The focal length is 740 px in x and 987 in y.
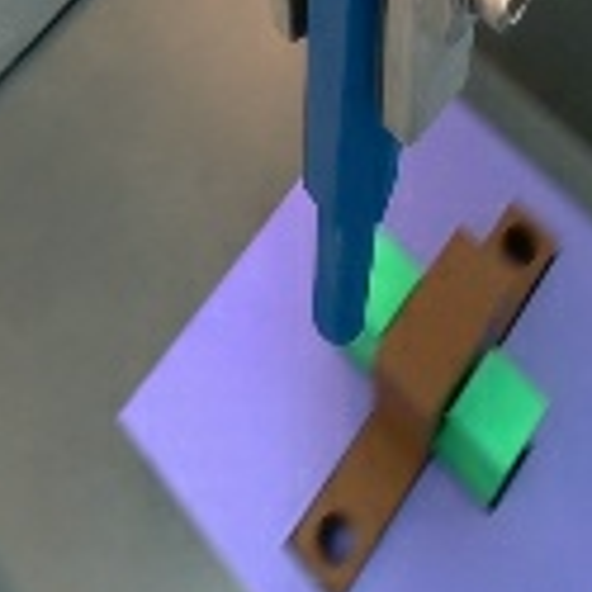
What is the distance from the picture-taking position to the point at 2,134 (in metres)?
0.512

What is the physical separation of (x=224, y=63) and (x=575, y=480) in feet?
1.002

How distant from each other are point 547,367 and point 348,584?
13.0cm

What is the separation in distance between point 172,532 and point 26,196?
19.9 cm

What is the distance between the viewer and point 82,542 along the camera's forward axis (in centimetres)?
43.1

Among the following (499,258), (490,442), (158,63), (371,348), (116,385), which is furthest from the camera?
(158,63)

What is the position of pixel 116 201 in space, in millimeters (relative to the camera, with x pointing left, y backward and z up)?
(118, -490, 48)

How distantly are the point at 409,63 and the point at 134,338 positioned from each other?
363 millimetres

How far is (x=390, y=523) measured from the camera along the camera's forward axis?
36.4 centimetres

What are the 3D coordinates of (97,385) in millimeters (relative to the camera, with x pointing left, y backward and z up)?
(120, -456, -40)

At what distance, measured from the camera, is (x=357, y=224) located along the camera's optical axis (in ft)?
0.565

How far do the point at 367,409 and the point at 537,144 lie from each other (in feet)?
0.631

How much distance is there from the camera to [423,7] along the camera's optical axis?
0.112 m

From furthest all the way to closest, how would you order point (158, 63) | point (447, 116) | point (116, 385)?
point (158, 63) > point (116, 385) > point (447, 116)

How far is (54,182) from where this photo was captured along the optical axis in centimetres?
49.8

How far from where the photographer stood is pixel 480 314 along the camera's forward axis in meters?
0.308

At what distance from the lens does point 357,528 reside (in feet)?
1.168

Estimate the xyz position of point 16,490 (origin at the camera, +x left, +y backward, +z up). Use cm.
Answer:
(16.2, -44.3, -8.3)

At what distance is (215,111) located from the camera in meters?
0.502

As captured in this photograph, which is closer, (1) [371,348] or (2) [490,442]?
(2) [490,442]

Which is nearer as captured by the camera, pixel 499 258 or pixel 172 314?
pixel 499 258

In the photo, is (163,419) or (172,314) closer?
(163,419)

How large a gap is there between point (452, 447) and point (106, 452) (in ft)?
0.686
